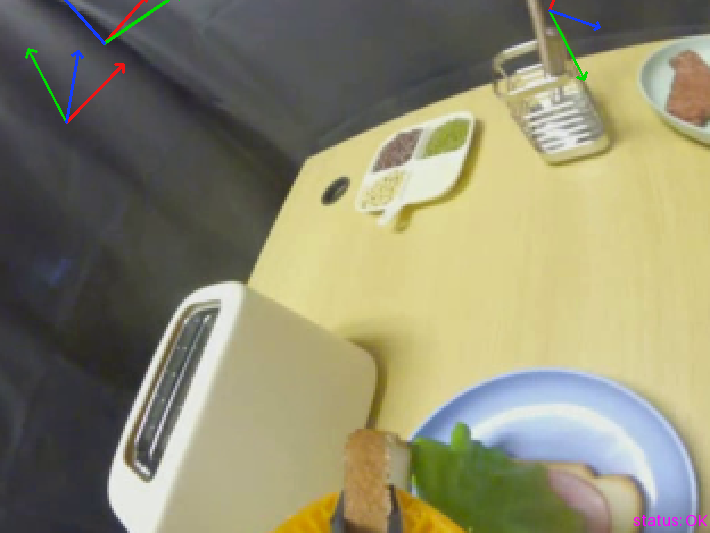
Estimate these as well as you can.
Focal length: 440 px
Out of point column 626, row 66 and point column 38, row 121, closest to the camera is point column 626, row 66.
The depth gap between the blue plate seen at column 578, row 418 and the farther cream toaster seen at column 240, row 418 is 1.5 inches.
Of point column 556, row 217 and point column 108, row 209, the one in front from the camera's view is point column 556, row 217.
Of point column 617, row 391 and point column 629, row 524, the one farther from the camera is point column 617, row 391.
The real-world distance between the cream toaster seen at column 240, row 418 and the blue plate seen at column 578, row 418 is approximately 8.4 inches.
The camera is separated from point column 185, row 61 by 29.4 inches.
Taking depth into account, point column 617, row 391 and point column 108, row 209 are 32.2 inches apart.
